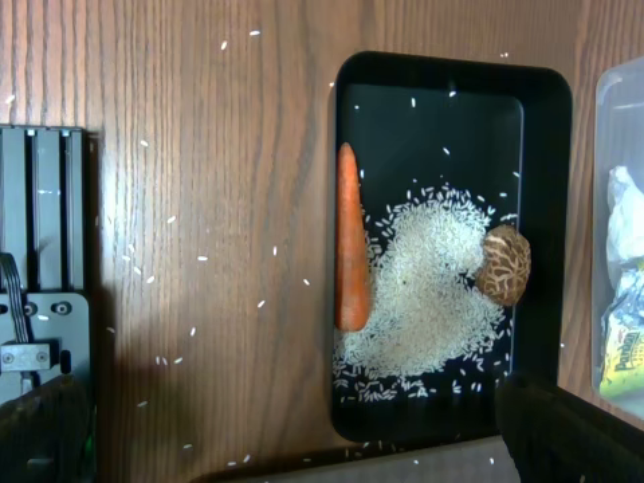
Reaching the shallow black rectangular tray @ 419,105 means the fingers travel 9.7 centimeters right, 2.0 centimeters up and 27.7 centimeters forward.
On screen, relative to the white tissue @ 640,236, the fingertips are lower.
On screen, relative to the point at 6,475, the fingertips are higher.
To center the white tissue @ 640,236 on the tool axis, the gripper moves 29.2 centimeters right and 8.3 centimeters down.
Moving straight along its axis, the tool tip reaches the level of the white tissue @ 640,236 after 25.8 centimeters.
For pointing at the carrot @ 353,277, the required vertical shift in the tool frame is down.
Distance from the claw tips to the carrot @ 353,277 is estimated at 21.8 centimeters.
